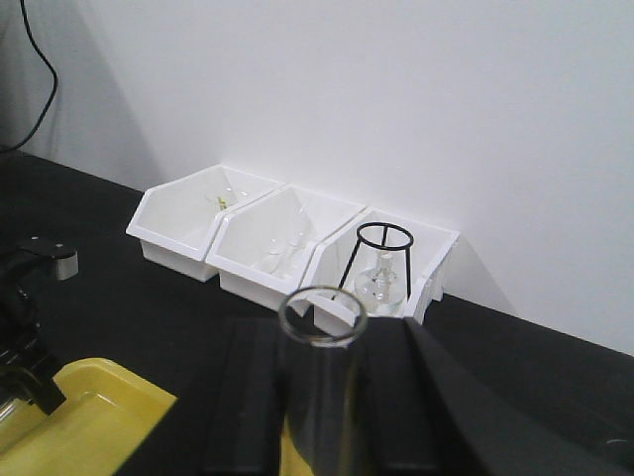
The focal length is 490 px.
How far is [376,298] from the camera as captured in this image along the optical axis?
2.343 feet

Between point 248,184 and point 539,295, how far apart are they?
0.53 metres

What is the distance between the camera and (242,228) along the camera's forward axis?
771 mm

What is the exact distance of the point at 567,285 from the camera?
71.9 cm

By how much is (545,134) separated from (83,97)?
0.93 meters

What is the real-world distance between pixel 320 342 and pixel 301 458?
0.03 m

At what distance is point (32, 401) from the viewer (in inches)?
18.20

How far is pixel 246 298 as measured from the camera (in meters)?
0.74

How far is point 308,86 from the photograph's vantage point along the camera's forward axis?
80.7 centimetres

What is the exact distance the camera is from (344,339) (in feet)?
0.31

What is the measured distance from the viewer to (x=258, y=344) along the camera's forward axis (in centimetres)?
10.6

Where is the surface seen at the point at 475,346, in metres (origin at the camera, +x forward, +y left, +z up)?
(0.694, -0.223, -0.173)

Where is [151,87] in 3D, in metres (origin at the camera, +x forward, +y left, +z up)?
(0.969, 0.328, 0.269)

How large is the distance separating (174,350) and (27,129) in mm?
876

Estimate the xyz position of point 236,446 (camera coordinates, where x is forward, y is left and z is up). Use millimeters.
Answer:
(73, 12, -33)

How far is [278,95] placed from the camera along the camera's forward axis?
0.84m

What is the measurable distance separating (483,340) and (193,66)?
0.68 metres

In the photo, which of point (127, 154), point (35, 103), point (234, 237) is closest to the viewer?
point (234, 237)

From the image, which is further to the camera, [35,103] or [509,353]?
[35,103]

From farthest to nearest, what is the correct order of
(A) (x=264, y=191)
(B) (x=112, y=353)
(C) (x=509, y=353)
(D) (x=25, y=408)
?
(A) (x=264, y=191), (C) (x=509, y=353), (B) (x=112, y=353), (D) (x=25, y=408)

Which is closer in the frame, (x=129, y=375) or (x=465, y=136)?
(x=129, y=375)

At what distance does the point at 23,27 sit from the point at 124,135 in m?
0.34

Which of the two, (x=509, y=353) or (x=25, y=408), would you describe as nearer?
(x=25, y=408)
